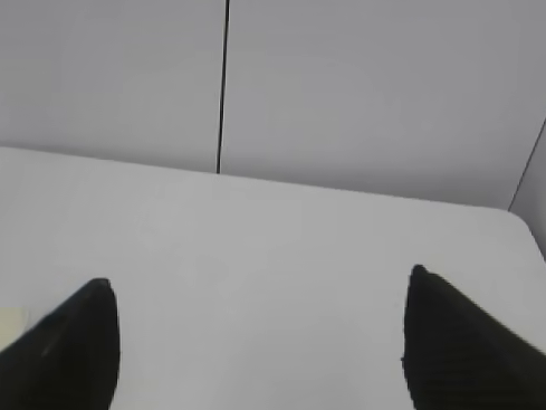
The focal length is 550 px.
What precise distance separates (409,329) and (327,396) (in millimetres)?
335

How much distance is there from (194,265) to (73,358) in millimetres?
441

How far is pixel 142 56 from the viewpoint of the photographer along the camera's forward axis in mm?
623

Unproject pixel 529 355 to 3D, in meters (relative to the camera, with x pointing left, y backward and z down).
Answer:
(-0.040, -0.086, 0.023)

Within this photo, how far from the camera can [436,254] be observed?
0.581m

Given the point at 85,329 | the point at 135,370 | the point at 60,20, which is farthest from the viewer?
the point at 60,20

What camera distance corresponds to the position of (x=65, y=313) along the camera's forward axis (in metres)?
0.099

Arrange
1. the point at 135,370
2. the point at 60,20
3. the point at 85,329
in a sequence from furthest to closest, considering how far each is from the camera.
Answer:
1. the point at 60,20
2. the point at 135,370
3. the point at 85,329

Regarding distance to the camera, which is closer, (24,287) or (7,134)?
(24,287)

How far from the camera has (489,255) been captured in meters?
0.589

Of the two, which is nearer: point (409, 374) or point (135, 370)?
point (409, 374)

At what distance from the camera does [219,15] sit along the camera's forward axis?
0.590 metres

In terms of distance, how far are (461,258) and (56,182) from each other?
1.470ft

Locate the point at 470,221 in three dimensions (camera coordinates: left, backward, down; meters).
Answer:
(-0.228, -0.637, 0.019)

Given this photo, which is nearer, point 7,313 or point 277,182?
point 7,313

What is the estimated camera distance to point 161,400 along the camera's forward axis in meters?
0.411

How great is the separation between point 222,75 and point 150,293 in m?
0.272

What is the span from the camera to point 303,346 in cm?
46.4

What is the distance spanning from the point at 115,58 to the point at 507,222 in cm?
49.0

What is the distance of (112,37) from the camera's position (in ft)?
2.003

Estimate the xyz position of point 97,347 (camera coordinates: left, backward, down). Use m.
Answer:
(0.033, -0.104, 0.027)

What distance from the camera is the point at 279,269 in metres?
0.538

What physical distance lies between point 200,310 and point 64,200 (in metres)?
0.213
